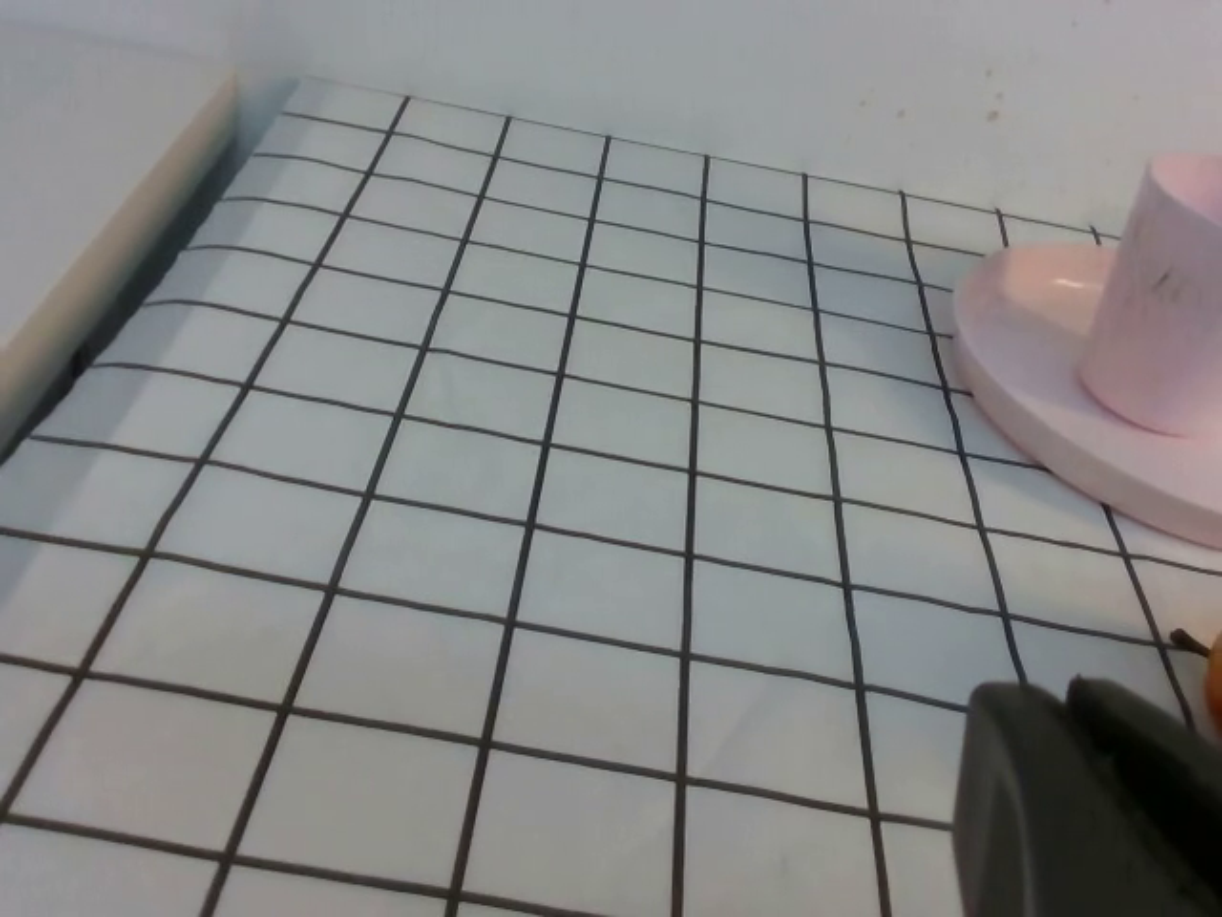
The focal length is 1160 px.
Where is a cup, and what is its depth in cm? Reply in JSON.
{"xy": [1163, 295], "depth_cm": 41.3}
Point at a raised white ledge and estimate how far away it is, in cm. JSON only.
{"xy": [77, 213], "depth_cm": 43.7}
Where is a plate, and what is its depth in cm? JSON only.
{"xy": [1032, 365], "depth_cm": 47.4}
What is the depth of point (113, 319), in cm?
44.0
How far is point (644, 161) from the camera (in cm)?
56.4
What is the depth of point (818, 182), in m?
0.581
